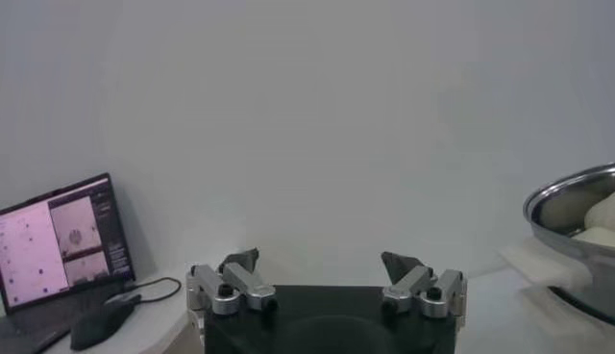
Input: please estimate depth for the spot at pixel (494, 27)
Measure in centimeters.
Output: 59.3 cm.
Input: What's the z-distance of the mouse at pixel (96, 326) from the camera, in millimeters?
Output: 458 mm.
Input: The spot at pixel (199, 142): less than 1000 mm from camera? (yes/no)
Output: Yes.
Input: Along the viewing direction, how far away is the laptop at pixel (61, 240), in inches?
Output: 28.7 in.
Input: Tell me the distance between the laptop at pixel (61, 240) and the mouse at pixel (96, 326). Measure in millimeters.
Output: 386 mm.
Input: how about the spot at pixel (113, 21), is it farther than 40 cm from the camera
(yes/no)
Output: Yes.
